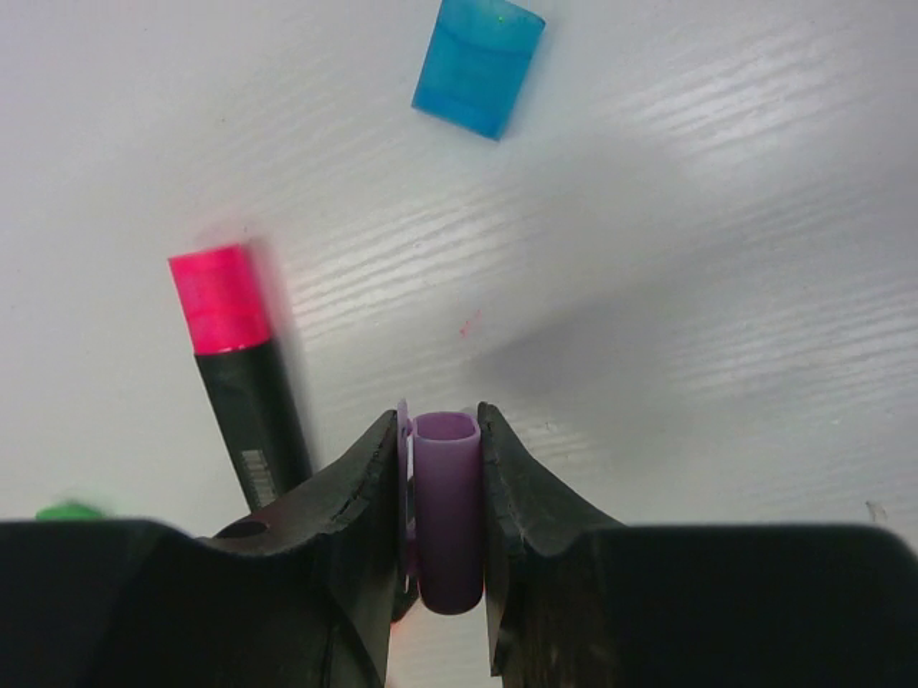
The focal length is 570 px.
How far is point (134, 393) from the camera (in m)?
0.214
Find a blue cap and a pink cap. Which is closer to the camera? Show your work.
Blue cap: pixel (485, 39), depth ≈ 13.7 cm
Pink cap: pixel (215, 280), depth ≈ 17.4 cm
Comparison: 13.7 < 17.4
Closer: blue cap
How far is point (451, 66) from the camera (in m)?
0.142
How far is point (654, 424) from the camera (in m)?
0.164
